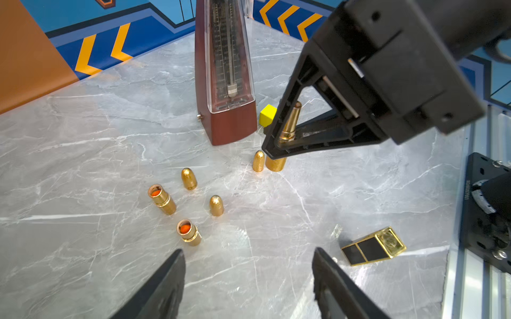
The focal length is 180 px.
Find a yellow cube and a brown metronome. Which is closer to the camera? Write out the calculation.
Yellow cube: at (267, 114), depth ~ 33.2 cm
Brown metronome: at (225, 83), depth ~ 26.2 cm
Depths: 26.2 < 33.2
Answer: brown metronome
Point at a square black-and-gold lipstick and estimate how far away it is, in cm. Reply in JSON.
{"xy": [373, 246], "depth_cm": 18.9}
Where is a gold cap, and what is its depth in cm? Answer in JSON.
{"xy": [189, 179], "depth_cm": 25.7}
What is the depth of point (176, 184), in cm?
28.0
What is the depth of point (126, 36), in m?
0.456
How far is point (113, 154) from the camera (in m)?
0.302
